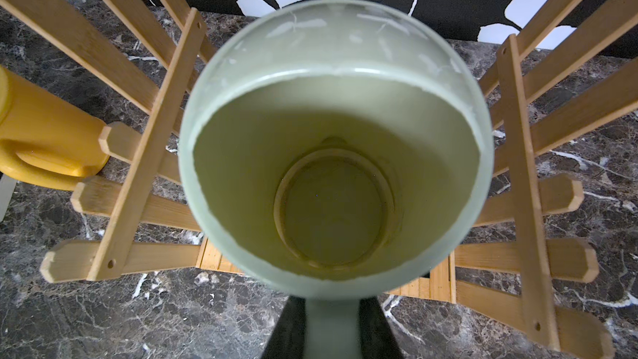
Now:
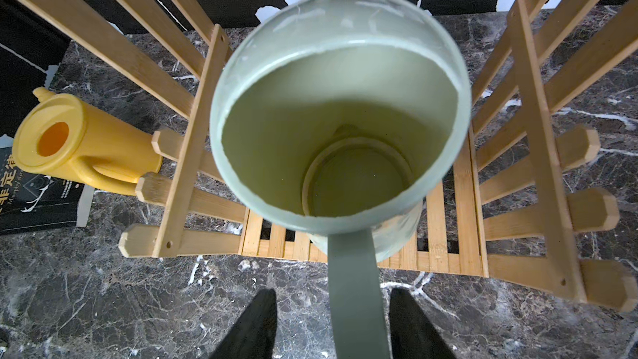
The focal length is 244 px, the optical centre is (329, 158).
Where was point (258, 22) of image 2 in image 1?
[239, 12]
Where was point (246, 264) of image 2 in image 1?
[204, 277]
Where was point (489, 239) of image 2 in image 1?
[459, 265]
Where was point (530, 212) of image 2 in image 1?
[506, 249]
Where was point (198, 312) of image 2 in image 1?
[142, 331]
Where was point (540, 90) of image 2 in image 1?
[527, 131]
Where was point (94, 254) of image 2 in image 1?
[10, 256]
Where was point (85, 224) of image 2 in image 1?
[2, 218]
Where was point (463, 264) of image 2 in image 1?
[432, 289]
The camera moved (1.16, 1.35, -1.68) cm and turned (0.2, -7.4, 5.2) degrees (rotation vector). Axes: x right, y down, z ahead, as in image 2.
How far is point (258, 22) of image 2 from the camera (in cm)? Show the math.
Same point in image 1: (239, 12)
Lens distortion: small, but non-square pixels can throw off triangulation
Depth by eye ≈ 44.3 cm
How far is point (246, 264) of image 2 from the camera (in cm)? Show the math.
Same point in image 1: (204, 277)
Lens distortion: small, but non-square pixels can throw off triangulation
Depth by eye ≈ 31.7 cm
